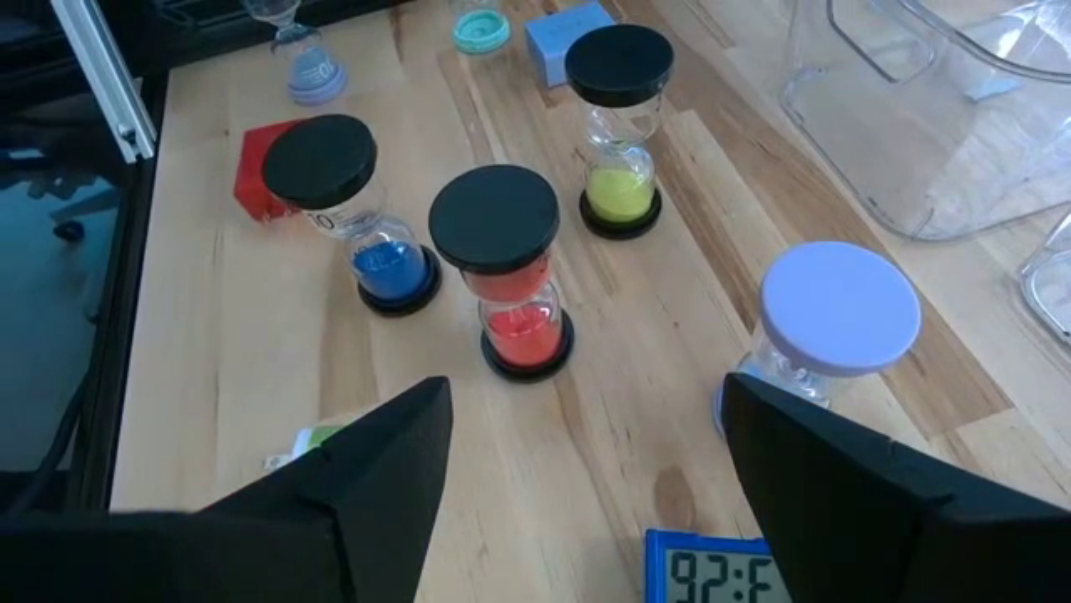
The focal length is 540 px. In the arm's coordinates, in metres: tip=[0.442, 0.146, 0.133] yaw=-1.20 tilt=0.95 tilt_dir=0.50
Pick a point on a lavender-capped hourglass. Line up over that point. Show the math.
Lavender-capped hourglass: at (839, 319)
Where the gripper would land: (632, 528)
Error right in the image ≈ 0.067 m
Error up in the image ≈ 0.038 m
Image right, in the arm's axes = (cos(yaw), sin(yaw)) = (cos(-1.20), sin(-1.20)) = (0.362, -0.932)
Image up, in the arm's axes = (-sin(yaw), cos(yaw)) = (0.932, 0.362)
Move = error right × image right + error up × image up = 0.067 × (0.362, -0.932) + 0.038 × (0.932, 0.362) = (0.060, -0.049) m
Target = tip + move = (0.442, 0.146) + (0.060, -0.049) = (0.502, 0.097) m
Length of the move = √(0.060² + (-0.049)²) = 0.077 m
Lined up before moving (within 0.02 m)? 0.077 ≥ 0.02, so no
